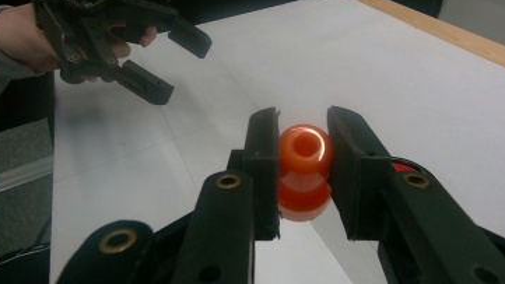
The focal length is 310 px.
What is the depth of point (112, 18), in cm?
26.0
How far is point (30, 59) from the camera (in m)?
0.255
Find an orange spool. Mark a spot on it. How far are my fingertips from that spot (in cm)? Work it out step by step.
Where the fingertips would meet: pixel (300, 133), depth ≈ 11.2 cm
Orange spool: pixel (304, 142), depth ≈ 9.4 cm
Forward = object depth - fingertip depth = 9.4 - 11.2 = -1.8 cm
Right of the fingertips ≈ 0.0 cm
Down from the fingertips ≈ 0.2 cm
Total distance = sqrt(forward^2 + right^2 + down^2) = sqrt((-1.8)^2 + 0.0^2 + 0.2^2) = 1.8 cm
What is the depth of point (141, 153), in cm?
28.6
